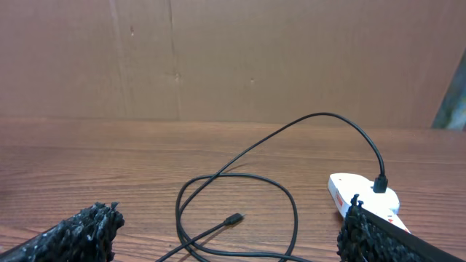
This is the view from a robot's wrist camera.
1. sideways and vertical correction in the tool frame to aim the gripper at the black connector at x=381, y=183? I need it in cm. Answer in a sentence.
Move 18.4 centimetres to the right and 10.8 centimetres down.
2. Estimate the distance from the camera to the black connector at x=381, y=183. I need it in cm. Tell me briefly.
Roughly 28.8 centimetres.
